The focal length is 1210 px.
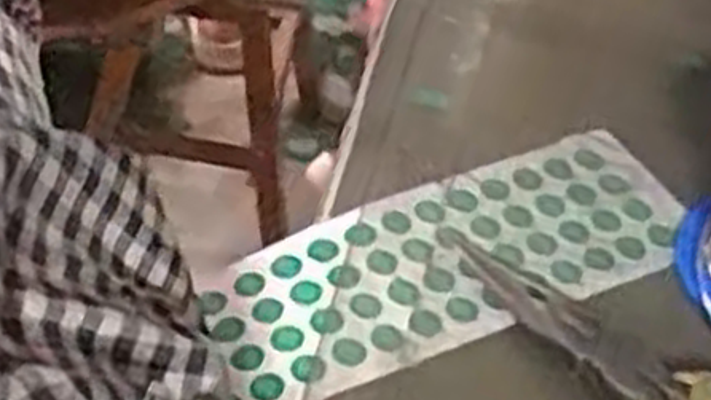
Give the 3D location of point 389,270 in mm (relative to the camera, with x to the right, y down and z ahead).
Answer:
(10, 21, 370)

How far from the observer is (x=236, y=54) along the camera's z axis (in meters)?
1.462

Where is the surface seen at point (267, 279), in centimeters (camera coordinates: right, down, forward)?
(-2.7, 2.4, 36.6)

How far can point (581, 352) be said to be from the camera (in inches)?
13.38

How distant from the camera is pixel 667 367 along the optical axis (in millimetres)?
341

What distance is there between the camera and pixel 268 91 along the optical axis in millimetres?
1462

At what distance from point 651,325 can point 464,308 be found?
55 mm

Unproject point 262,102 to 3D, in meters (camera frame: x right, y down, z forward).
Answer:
(-0.115, -0.119, 1.469)

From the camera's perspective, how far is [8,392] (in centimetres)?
20.0

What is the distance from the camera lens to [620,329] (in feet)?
1.169

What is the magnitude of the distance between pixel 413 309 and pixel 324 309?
2.6 centimetres

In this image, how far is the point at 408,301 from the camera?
0.361 metres

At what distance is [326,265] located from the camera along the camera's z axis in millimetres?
371

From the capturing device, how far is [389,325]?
1.156 ft
